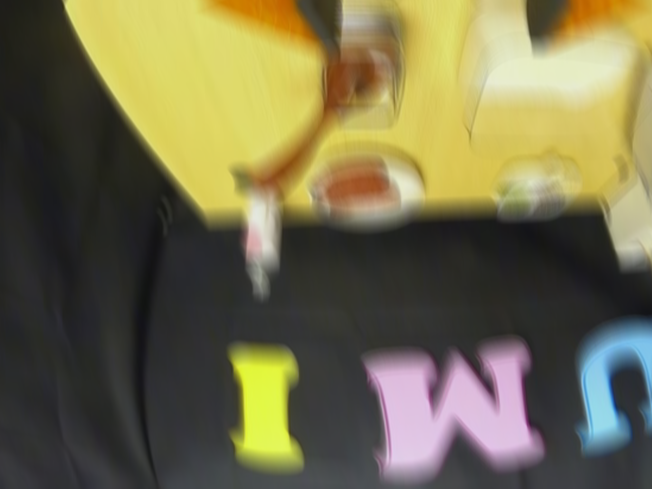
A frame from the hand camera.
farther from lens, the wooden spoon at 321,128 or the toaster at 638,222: The toaster.
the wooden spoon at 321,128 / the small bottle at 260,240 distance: 0.35 m.
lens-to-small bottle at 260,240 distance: 0.66 m.
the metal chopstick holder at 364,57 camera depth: 0.31 m.
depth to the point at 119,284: 0.87 m.
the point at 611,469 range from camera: 0.53 m.
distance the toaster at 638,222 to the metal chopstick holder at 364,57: 0.67 m.
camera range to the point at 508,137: 0.40 m.
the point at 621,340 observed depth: 0.64 m.
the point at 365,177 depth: 0.63 m.
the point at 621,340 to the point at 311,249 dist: 0.77 m.
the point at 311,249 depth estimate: 0.91 m.
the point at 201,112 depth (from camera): 0.48 m.
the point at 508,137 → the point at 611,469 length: 0.85 m.
